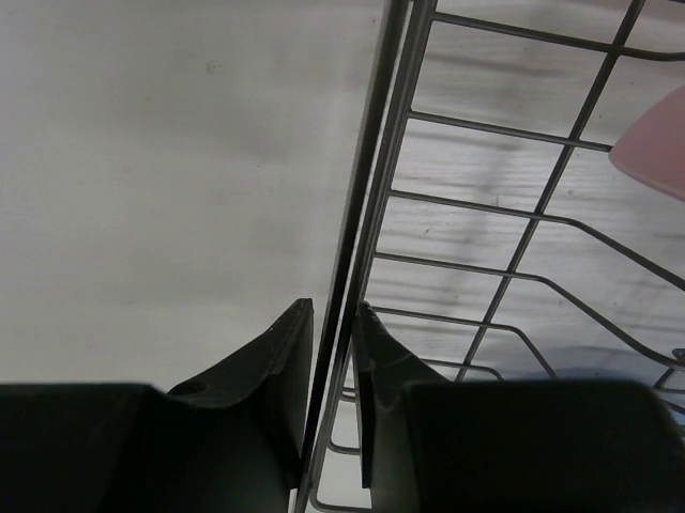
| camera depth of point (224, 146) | 0.175 metres |
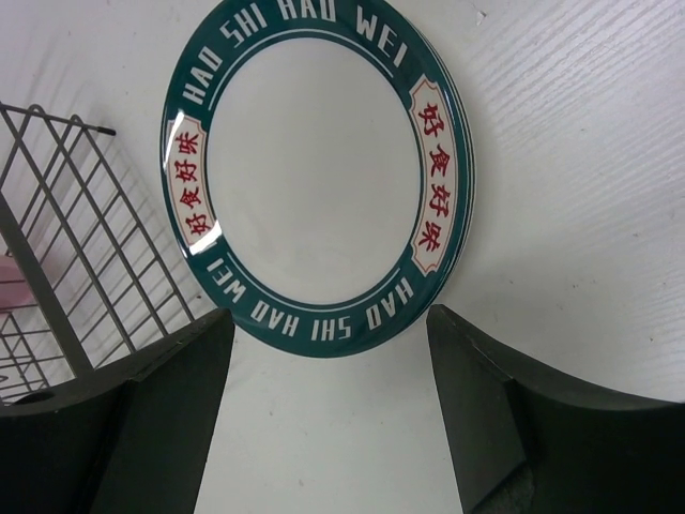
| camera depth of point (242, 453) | 0.358 metres |
